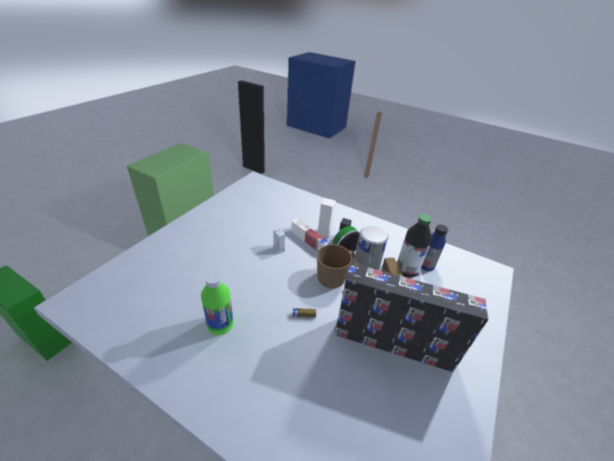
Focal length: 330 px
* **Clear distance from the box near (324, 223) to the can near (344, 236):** 57 mm
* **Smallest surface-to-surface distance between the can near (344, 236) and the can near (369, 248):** 12 mm
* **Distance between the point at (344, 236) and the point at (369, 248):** 82 mm
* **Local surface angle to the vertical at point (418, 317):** 0 deg
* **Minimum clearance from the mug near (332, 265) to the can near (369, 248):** 13 mm
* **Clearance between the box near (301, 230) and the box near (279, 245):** 69 mm
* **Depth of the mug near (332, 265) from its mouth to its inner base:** 77 mm
